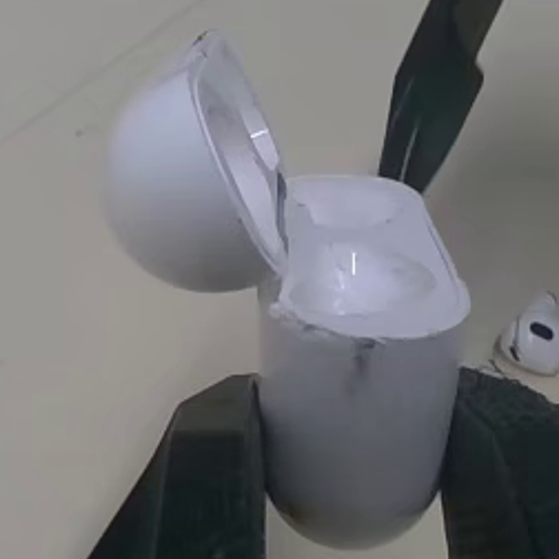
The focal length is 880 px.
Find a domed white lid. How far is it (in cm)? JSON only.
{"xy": [194, 167], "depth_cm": 7.7}
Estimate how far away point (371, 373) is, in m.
0.078
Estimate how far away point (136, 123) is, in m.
0.079
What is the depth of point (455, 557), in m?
0.081
